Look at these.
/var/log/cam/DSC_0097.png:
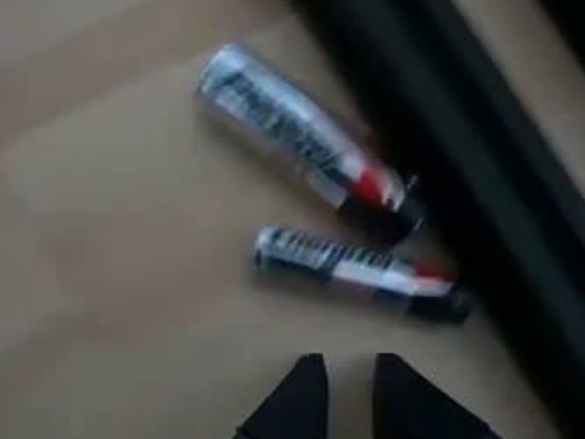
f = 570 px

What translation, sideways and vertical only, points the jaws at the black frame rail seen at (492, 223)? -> 2.7 cm right and 2.8 cm up
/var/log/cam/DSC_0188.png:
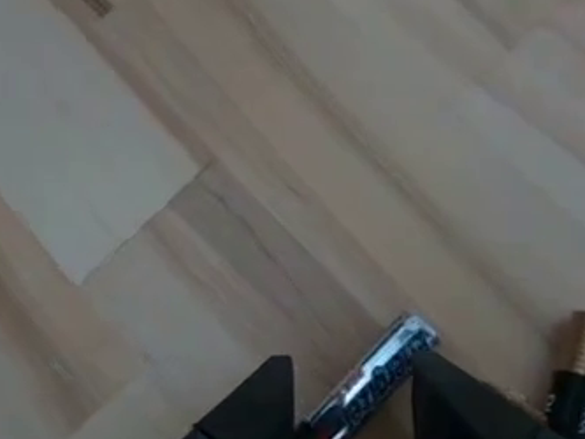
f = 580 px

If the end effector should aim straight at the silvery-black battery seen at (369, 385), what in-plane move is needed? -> 0.6 cm right and 0.6 cm down
